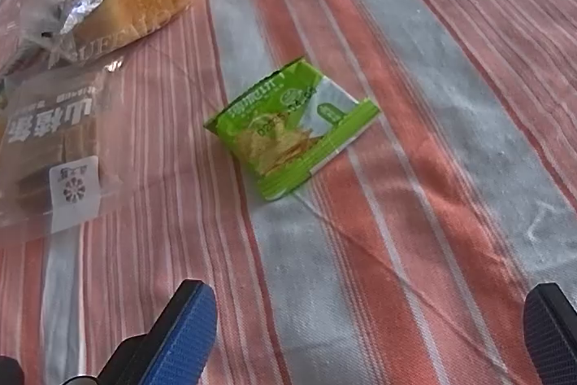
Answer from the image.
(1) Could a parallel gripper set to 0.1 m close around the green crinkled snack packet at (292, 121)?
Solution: yes
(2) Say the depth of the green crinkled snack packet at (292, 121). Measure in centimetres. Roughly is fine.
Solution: 20
